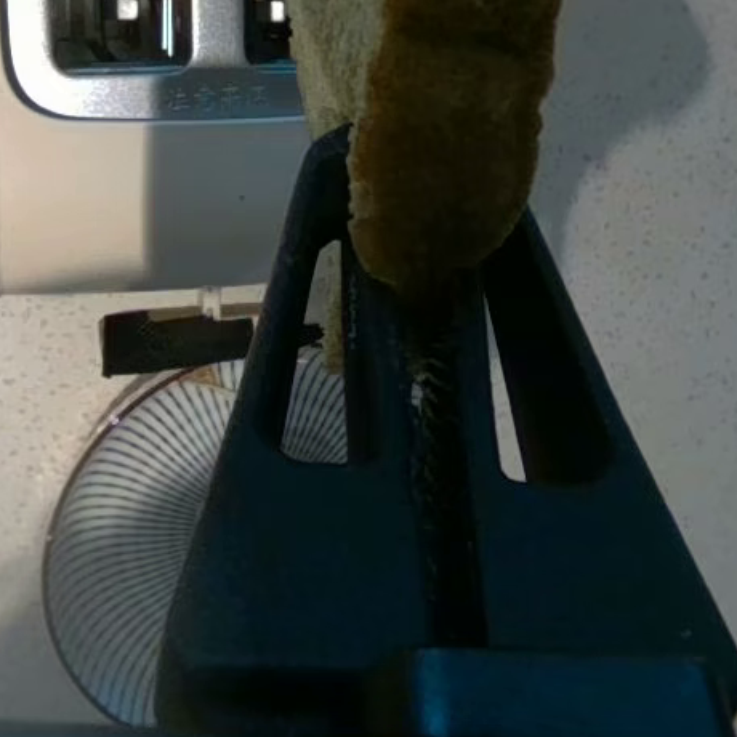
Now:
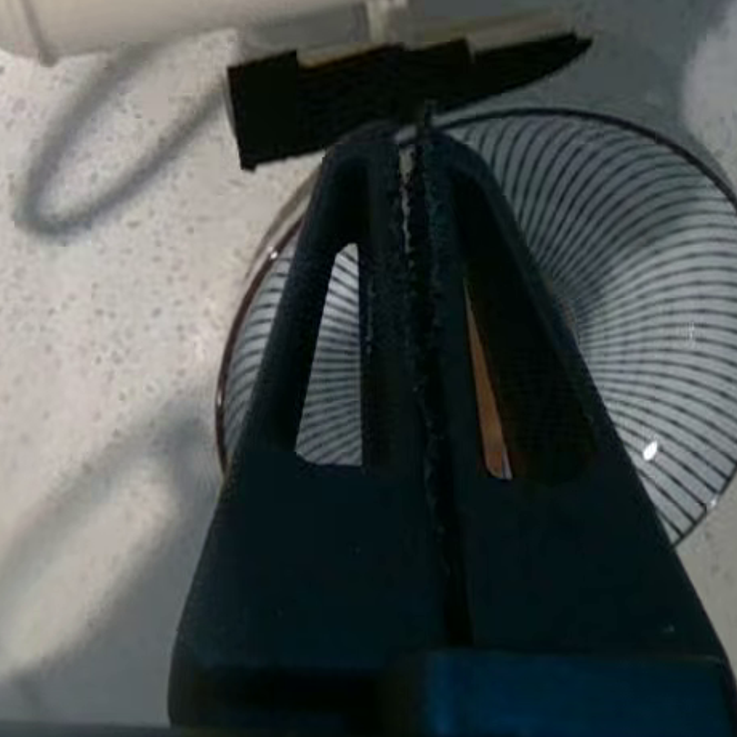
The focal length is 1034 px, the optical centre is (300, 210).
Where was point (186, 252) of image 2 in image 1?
[45, 409]
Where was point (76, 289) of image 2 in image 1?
out of view
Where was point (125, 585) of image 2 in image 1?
out of view
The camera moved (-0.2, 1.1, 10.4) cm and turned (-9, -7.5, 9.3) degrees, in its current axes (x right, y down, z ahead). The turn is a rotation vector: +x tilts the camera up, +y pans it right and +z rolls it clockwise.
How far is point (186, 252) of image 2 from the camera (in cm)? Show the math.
Same point in image 1: (45, 409)
Lens distortion: small
Corrected for the turn = (45, 409) rotated by (9, 7.5, -9.3) degrees = (209, 268)
Parallax in x = 209 - 186 = 23 px
Pixels from centre = 209 - 300 = -91 px
Depth = (focal length × move right - pixels from centre × move ahead) / parallax = (1034 × (-0.2) - (-91) × 10.4) / 23 = (-206.8 - (-946.4)) / 23 = 739.6 / 23 = 32.2 cm
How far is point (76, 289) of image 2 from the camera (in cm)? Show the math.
Same point in image 1: out of view, so can't triangulate
Estimated depth ≈ 31.7 cm
